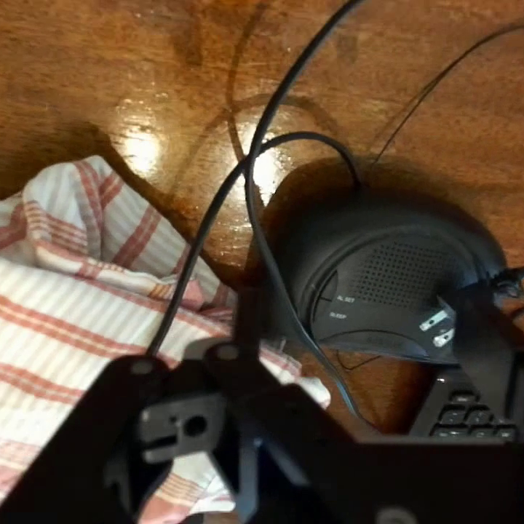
How far is it from the striped cloth near column 30, row 293 over to the perforated grille near column 409, row 270?

Approx. 7.0 inches.

Which is further into the scene, the black keyboard or the striped cloth?

The black keyboard.

